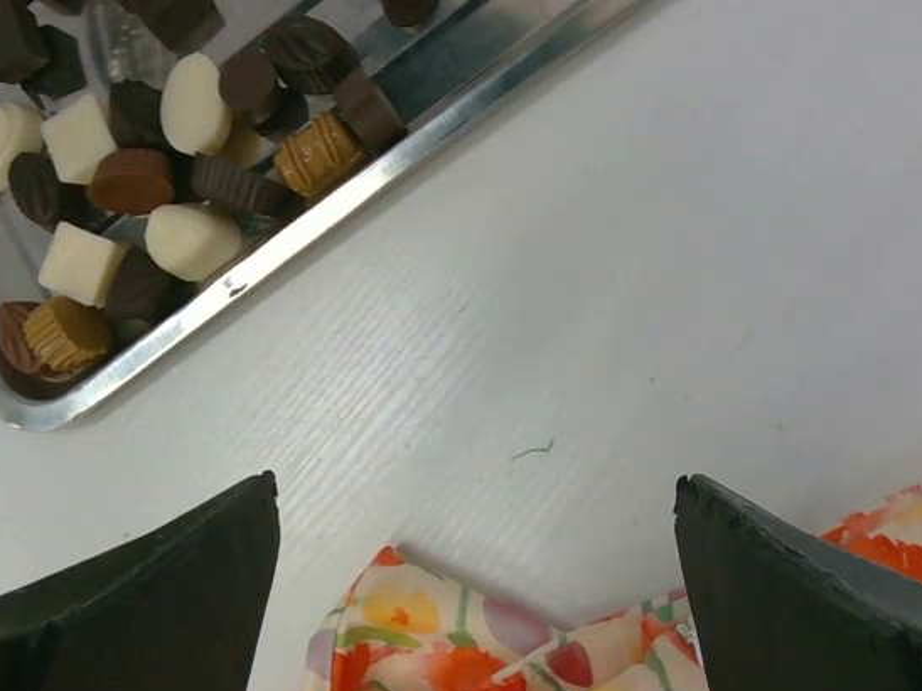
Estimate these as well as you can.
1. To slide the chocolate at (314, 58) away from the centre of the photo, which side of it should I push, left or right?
Right.
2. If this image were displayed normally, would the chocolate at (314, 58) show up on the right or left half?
Left.
